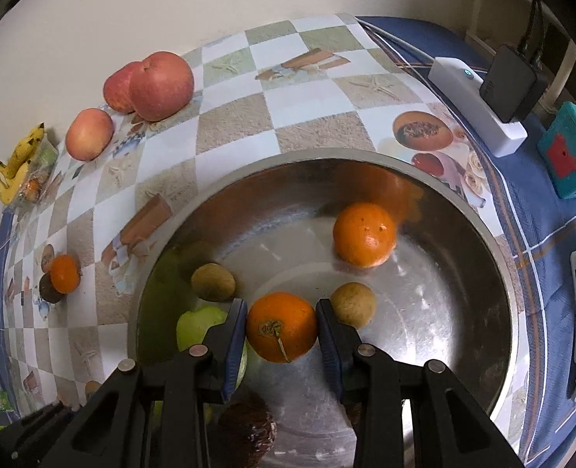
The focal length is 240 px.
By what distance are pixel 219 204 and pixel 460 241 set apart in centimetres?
14.4

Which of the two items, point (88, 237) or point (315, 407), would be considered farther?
point (88, 237)

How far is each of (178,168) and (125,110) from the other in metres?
0.175

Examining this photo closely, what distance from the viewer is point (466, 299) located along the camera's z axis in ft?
0.366

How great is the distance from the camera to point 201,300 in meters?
0.145

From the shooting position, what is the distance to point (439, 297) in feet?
0.400

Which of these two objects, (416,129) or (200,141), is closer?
(416,129)

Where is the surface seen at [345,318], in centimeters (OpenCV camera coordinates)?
(2.9, 4.3, 11.4)

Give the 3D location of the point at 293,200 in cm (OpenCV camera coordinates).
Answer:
(0.4, -2.1, 14.6)

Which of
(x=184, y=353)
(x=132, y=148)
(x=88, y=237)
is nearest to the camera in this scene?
(x=184, y=353)

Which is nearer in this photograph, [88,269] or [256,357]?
[256,357]

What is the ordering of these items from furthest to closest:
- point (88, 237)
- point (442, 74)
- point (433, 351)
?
point (88, 237) → point (442, 74) → point (433, 351)

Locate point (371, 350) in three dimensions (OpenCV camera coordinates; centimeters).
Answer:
(3.0, 4.1, 7.5)

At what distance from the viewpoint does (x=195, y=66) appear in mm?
248

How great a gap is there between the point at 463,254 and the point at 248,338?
127 mm

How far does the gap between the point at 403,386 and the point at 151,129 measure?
11.67 inches

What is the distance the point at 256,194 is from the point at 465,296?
0.467 ft

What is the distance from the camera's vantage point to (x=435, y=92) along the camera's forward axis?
177 mm

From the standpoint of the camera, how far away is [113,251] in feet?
0.568

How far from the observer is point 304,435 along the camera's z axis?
11.0cm

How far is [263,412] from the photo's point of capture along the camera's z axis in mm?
107

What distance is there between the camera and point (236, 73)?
0.746 feet
